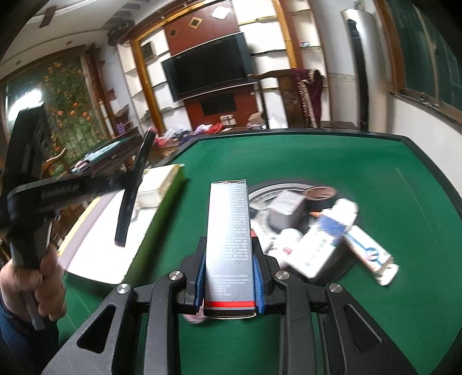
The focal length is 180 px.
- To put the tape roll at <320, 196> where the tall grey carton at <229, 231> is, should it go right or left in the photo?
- left
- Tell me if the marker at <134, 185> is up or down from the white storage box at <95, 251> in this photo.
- up
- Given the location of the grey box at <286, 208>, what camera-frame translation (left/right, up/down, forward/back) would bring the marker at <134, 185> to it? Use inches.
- 6.9 in to the right, then 1.1 in down, then 2.2 in forward
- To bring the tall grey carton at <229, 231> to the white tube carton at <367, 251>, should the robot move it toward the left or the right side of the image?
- right
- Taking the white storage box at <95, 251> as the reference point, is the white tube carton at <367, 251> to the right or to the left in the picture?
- right
